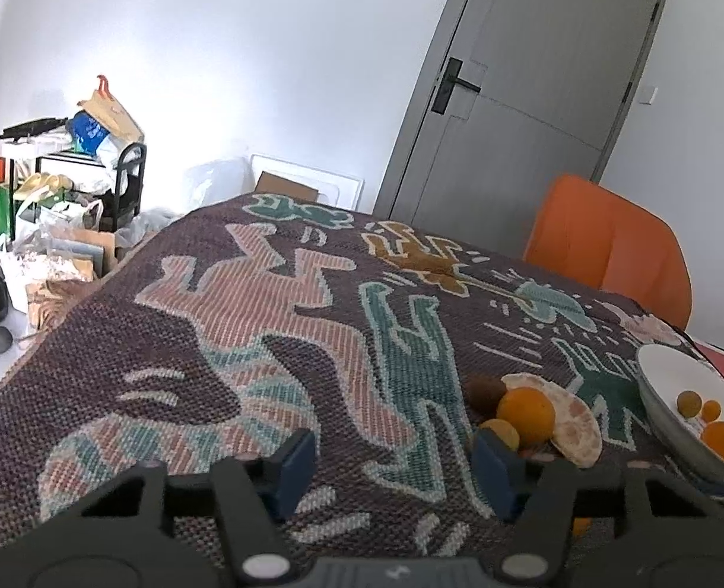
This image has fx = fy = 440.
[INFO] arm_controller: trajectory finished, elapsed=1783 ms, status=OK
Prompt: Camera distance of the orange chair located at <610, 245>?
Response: 87 centimetres.

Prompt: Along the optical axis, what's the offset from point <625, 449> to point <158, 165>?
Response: 142 centimetres.

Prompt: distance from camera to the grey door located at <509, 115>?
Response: 162 centimetres.

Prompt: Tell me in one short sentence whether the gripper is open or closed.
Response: The gripper is open.

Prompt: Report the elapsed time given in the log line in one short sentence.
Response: The elapsed time was 1783 ms.

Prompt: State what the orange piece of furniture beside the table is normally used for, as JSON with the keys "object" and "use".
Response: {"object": "chair", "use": "sitting on"}

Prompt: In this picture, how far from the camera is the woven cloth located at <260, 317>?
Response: 29 centimetres.

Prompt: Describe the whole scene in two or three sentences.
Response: A table covered with a dark woven cloth with colourful figures fills most of the view, with some round fruit-like items and a white dish towards the right. Behind it are an orange chair, a grey door and pale walls, and a cluttered black cart stands on the left. Dark gripper parts are visible along the bottom edge.

